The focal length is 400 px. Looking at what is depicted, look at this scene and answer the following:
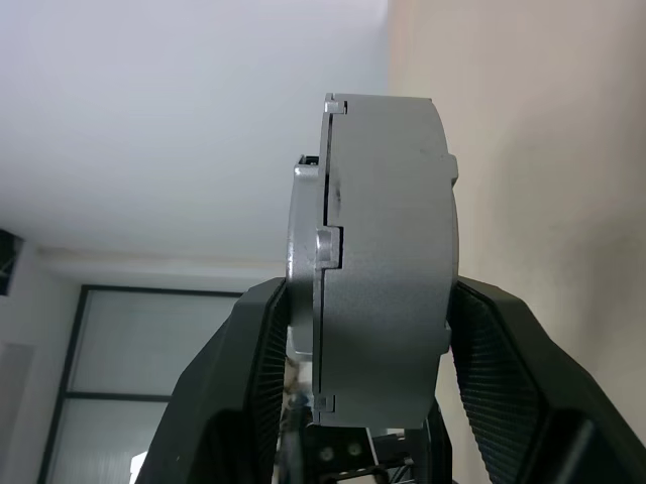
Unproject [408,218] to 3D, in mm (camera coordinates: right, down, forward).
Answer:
(19, -5, 85)

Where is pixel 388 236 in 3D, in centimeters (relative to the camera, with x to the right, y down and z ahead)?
(1.5, -0.2, 8.4)

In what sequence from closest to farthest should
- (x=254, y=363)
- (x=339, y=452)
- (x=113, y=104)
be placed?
1. (x=254, y=363)
2. (x=339, y=452)
3. (x=113, y=104)

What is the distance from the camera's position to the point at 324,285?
0.269 ft

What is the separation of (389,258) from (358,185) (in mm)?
18

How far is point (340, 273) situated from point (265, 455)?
0.037 meters

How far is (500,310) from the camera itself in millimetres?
73

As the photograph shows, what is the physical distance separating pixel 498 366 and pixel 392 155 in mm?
50

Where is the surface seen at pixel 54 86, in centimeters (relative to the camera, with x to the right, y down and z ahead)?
(-59.8, -35.6, 87.7)

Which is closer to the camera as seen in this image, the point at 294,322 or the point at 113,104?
the point at 294,322

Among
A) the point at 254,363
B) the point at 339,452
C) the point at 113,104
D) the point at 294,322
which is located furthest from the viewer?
the point at 113,104

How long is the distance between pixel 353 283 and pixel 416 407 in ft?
0.120

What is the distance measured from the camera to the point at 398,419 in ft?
0.322

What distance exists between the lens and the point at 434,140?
9.5 centimetres

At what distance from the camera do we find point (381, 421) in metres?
0.100

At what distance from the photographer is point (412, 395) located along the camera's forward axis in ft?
0.302

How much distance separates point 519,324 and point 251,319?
0.048m

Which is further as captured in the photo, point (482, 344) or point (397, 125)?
point (397, 125)

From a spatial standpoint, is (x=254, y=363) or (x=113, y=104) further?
(x=113, y=104)

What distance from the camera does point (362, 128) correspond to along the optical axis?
0.318 ft

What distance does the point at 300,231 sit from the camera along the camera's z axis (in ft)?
0.314

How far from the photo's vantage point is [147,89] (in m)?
0.872

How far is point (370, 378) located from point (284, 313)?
0.082 ft
